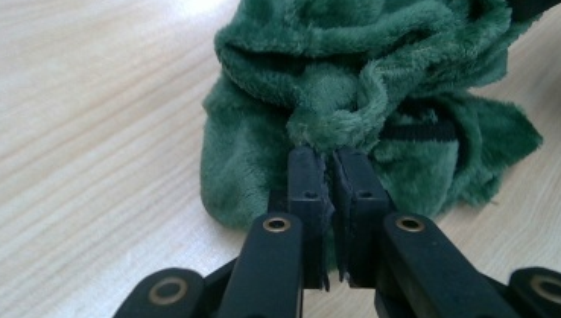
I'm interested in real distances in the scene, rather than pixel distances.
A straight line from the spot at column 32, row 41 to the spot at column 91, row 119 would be 0.07m long.
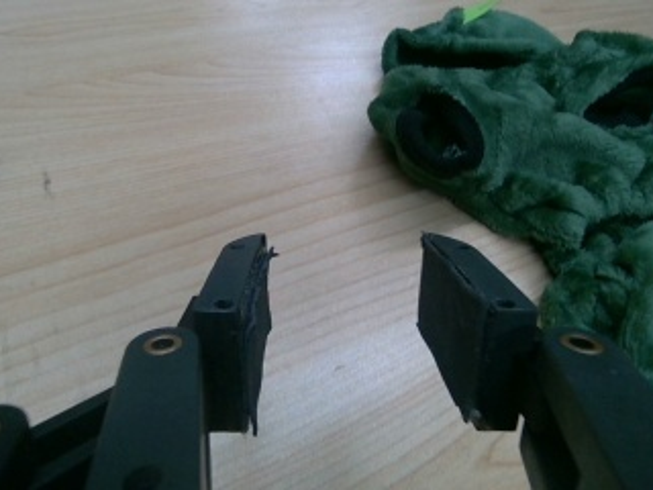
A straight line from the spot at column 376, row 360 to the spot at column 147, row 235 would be 0.10m long.
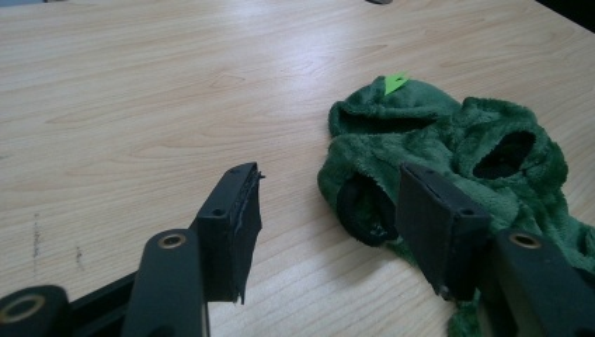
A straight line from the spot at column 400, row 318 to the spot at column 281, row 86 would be 0.21m long.
